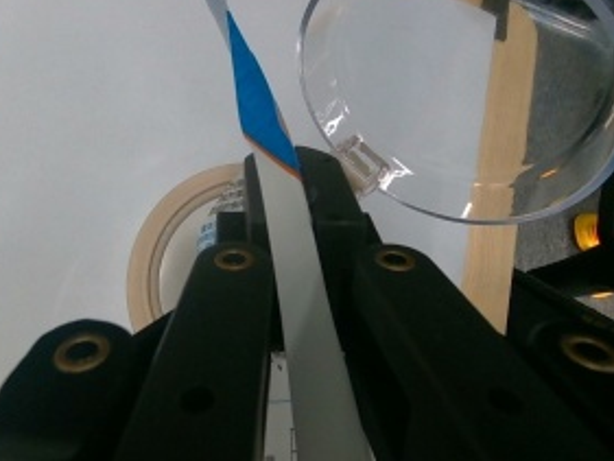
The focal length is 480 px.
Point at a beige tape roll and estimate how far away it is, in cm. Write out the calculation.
Position in the image: (202, 186)
Edges: (129, 310), (207, 171)
Span in pixels = √((207 − 129)² + (310 − 171)²) = 159 px
Physical span ≈ 5.0 cm
Distance = focal length × physical span ÷ span in pixels = 480 × 5.0 ÷ 159 = 15.1 cm
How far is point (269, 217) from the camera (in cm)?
9.3
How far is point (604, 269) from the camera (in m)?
0.404
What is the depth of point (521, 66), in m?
0.322
